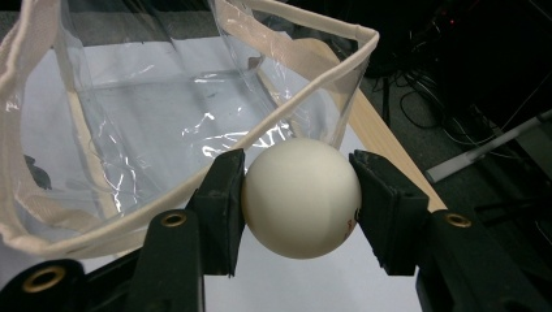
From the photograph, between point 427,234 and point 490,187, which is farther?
point 490,187

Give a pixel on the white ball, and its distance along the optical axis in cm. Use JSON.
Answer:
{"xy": [301, 198], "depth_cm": 8.2}

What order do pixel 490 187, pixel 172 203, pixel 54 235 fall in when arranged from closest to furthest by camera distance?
pixel 172 203 → pixel 54 235 → pixel 490 187

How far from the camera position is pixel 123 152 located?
0.30 meters

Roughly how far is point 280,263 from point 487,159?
1.69 metres

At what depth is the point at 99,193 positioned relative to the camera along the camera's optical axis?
27.7 cm

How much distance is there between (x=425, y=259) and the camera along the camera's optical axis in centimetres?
7.1

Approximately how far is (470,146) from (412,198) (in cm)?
174.3

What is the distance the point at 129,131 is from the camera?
1.049 ft

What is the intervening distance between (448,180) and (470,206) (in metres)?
0.15

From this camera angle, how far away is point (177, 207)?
10.8 centimetres

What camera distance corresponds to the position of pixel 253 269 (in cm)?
28.8

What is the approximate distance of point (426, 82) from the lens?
1.72 m

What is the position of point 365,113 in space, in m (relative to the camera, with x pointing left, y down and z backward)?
(-0.155, -0.073, -0.489)

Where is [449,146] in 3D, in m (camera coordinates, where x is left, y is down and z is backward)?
(-0.926, -0.050, -1.495)

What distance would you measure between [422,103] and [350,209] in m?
1.76

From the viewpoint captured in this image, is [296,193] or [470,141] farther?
[470,141]

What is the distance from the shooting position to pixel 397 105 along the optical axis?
1.53 meters
